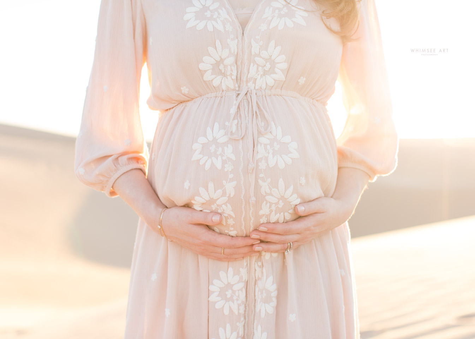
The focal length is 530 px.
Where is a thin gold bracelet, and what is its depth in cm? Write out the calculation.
Pixel: (160, 223)
Opposite edges: (161, 235), (162, 209)
Span in the image = sqrt((162 - 161)^2 + (235 - 209)^2) = 26 px
Real span: about 4.3 cm
Distance from the camera = focal length * real span / span in the image = 530 * 4.3 / 26 = 87.7 cm
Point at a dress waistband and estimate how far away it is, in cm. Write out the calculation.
Pixel: (257, 93)
Opposite edges: (166, 109), (325, 102)
Span in the image = sqrt((325 - 166)^2 + (109 - 102)^2) = 159 px
Real span: about 27.6 cm
Distance from the camera = focal length * real span / span in the image = 530 * 27.6 / 159 = 92.0 cm
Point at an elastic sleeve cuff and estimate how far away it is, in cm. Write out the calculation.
Pixel: (118, 174)
Opposite edges: (104, 192), (140, 164)
Span in the image = sqrt((140 - 104)^2 + (192 - 164)^2) = 46 px
Real span: about 8.2 cm
Distance from the camera = focal length * real span / span in the image = 530 * 8.2 / 46 = 94.5 cm
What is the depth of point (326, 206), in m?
0.893
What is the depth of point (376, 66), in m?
1.036
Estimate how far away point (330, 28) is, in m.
0.948
